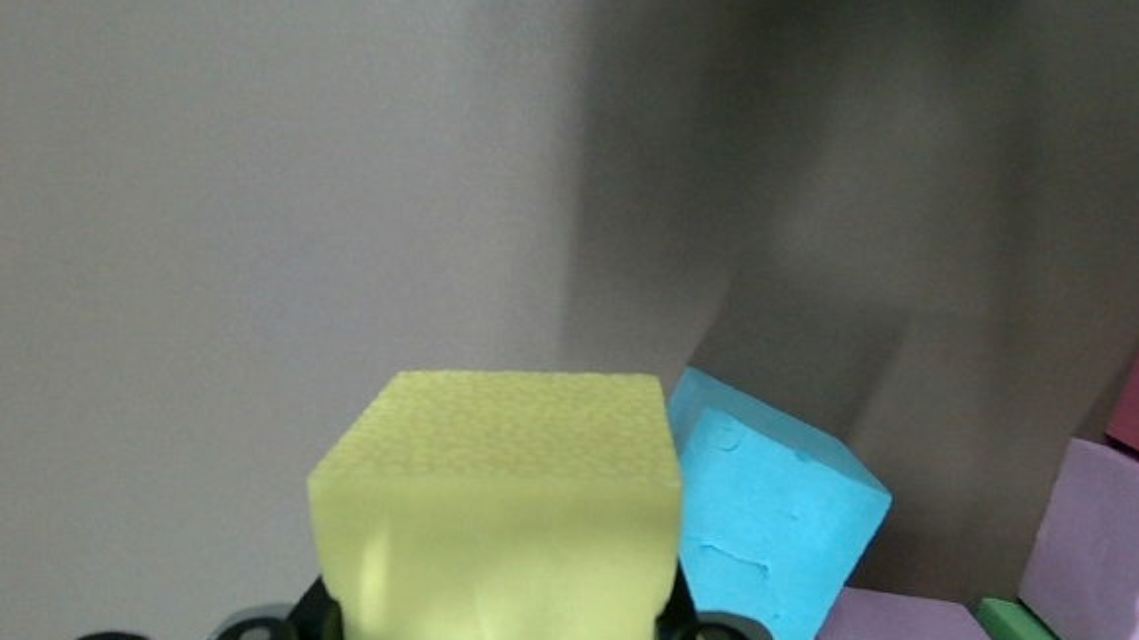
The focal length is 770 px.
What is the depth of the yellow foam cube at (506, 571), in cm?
12.5
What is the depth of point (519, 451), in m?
0.129
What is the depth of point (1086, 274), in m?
0.257
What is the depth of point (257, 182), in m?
0.283
